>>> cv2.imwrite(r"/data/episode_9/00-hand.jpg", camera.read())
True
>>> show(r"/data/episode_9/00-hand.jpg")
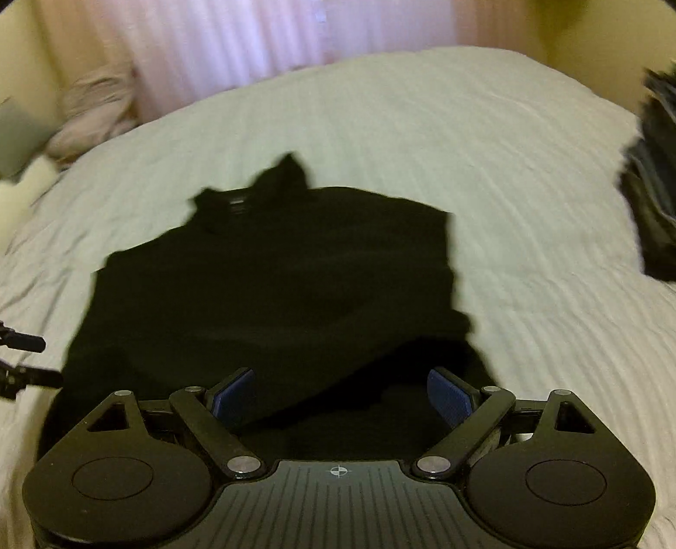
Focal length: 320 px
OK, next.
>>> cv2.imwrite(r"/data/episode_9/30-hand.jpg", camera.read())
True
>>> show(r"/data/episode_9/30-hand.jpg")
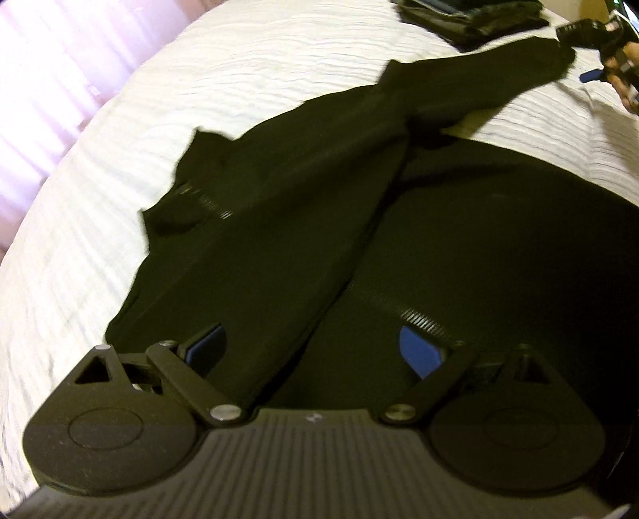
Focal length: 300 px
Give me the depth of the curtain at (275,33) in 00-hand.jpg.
Roughly 126 centimeters.
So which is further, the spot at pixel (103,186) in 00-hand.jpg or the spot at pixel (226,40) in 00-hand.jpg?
The spot at pixel (226,40) in 00-hand.jpg.
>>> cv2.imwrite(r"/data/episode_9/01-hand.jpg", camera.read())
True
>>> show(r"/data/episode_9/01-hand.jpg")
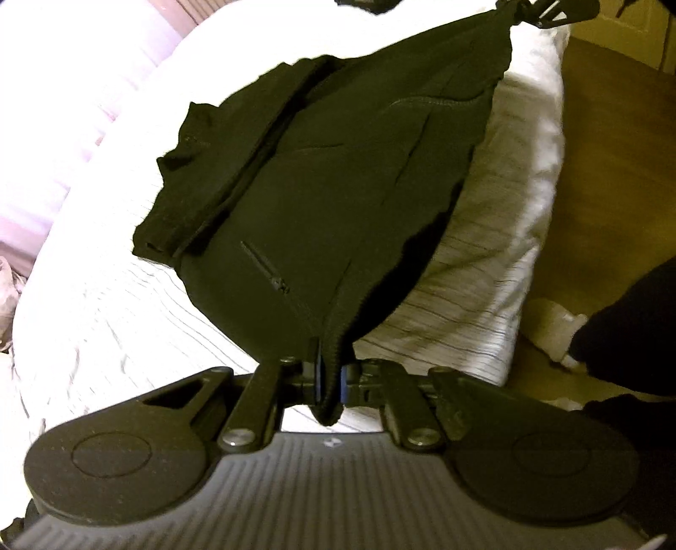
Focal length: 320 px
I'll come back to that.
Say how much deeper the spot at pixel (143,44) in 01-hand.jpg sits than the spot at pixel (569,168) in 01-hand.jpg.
Roughly 33 centimeters.
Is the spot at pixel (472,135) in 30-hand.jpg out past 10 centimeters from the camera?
Yes.
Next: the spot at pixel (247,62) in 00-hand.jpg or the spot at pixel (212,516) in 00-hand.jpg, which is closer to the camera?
The spot at pixel (212,516) in 00-hand.jpg.
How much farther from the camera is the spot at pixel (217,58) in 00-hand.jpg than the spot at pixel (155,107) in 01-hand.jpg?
48 centimeters.
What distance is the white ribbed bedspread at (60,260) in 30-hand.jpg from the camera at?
Roughly 45 centimeters.
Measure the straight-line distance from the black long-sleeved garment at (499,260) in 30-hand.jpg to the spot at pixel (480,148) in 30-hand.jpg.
Roughly 13 centimeters.
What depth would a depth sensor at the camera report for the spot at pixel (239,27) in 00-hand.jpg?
Roughly 120 centimeters.
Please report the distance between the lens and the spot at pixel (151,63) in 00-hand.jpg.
Roughly 123 centimeters.
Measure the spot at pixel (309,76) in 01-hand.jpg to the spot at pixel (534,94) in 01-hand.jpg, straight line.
Roughly 37 centimeters.
